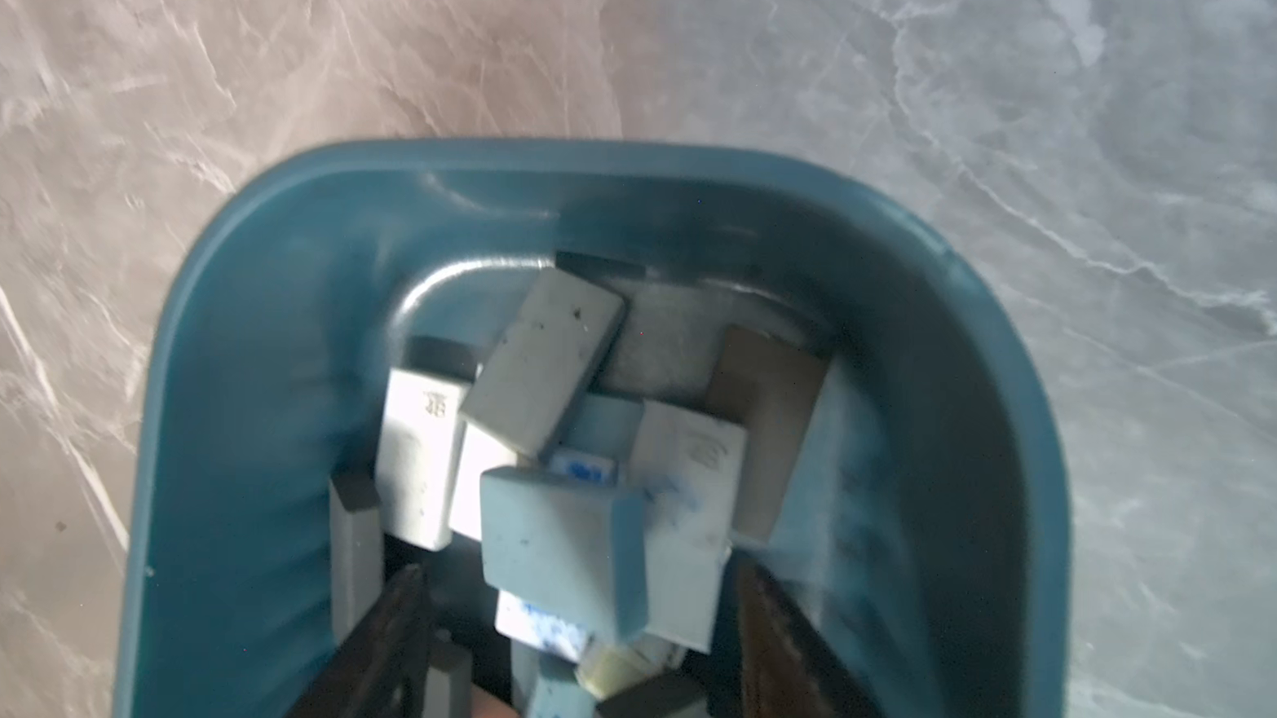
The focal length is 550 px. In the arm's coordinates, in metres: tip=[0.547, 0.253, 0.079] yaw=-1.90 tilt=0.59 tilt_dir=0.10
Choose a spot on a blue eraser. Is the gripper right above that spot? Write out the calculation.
Blue eraser: pixel (560, 526)
Spot straight below the gripper: (611, 556)
Gap right in the image ≈ -0.012 m
Gap up in the image ≈ 0.004 m
Image right, in the arm's axes = (cos(yaw), sin(yaw)) = (cos(-1.90), sin(-1.90)) = (-0.323, -0.946)
Image up, in the arm's axes = (-sin(yaw), cos(yaw)) = (0.946, -0.323)
Move = gap right × image right + gap up × image up = -0.012 × (-0.323, -0.946) + 0.004 × (0.946, -0.323) = (0.008, 0.010) m
New position = tip + move = (0.547, 0.253) + (0.008, 0.010) = (0.555, 0.263) m
Length of the move = √(0.008² + 0.010²) = 0.013 m
Lined up (within 0.02 m)? 0.013 < 0.02, so yes
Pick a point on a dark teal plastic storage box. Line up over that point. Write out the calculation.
Dark teal plastic storage box: pixel (375, 244)
Spot straight below the gripper: (611, 556)
Gap right in the image ≈ -0.064 m
Gap up in the image ≈ 0.064 m
Image right, in the arm's axes = (cos(yaw), sin(yaw)) = (cos(-1.90), sin(-1.90)) = (-0.323, -0.946)
Image up, in the arm's axes = (-sin(yaw), cos(yaw)) = (0.946, -0.323)
Move = gap right × image right + gap up × image up = -0.064 × (-0.323, -0.946) + 0.064 × (0.946, -0.323) = (0.081, 0.040) m
New position = tip + move = (0.547, 0.253) + (0.081, 0.040) = (0.628, 0.293) m
Length of the move = √(0.081² + 0.040²) = 0.090 m
Already lined up (within 0.02 m)? 0.090 ≥ 0.02, so no
